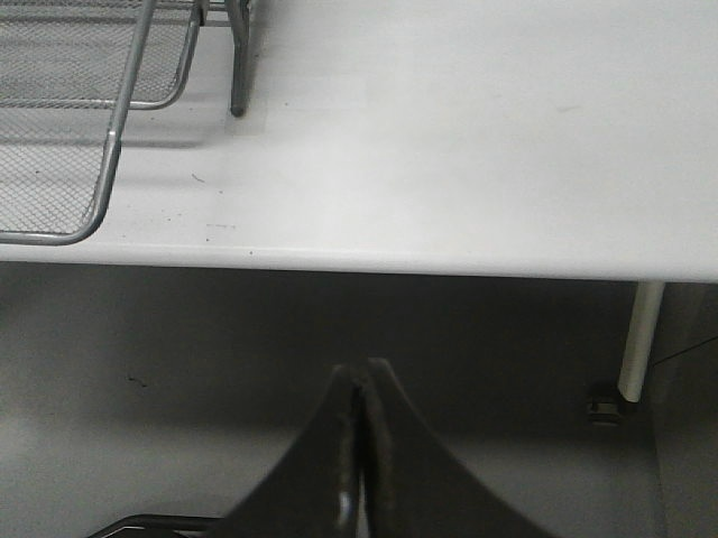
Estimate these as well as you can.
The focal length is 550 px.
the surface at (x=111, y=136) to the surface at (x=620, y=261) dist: 313 mm
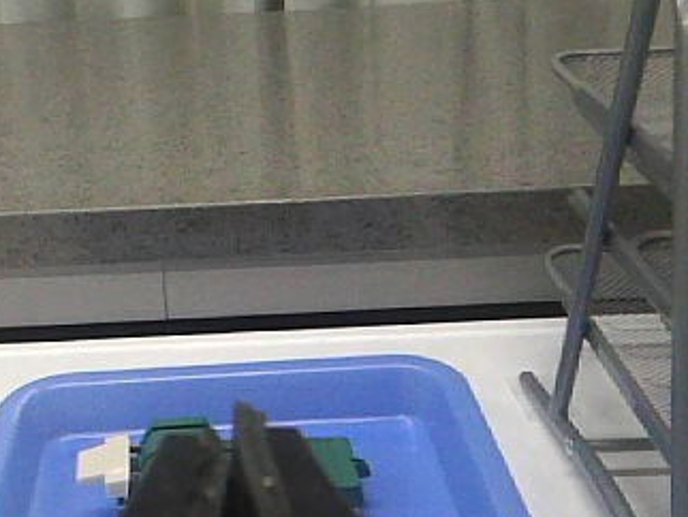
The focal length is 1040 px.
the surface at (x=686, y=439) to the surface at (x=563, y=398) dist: 160 mm
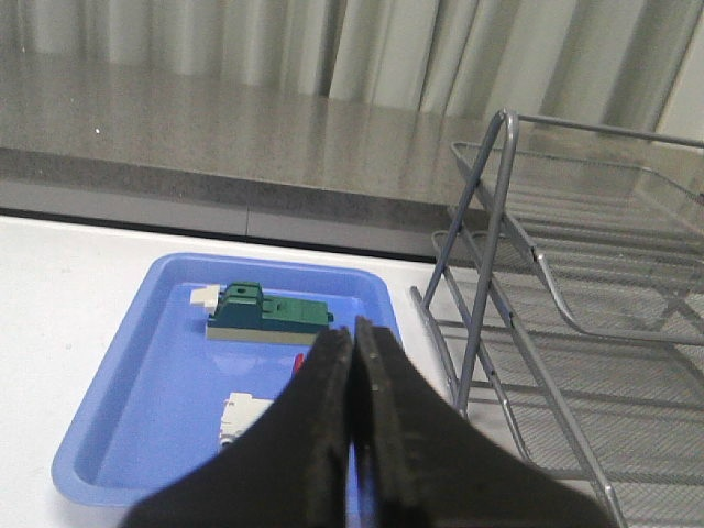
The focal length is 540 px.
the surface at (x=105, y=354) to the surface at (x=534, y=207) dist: 453 mm
